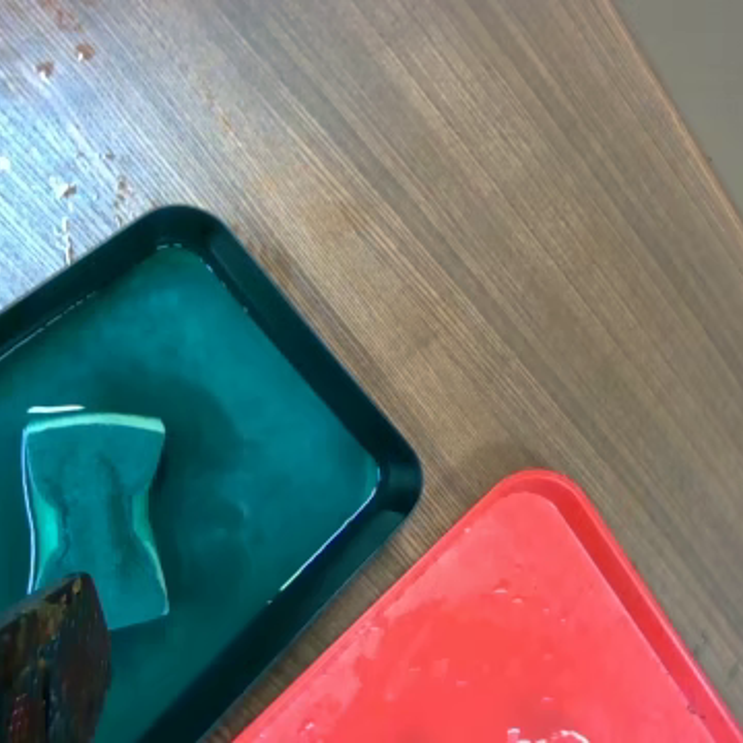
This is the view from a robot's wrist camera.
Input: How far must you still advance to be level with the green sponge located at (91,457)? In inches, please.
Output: approx. 6.6 in
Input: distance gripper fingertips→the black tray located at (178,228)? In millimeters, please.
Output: approx. 275 mm
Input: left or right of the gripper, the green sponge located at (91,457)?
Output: left
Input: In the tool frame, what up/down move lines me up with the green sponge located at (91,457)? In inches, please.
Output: down 3.3 in
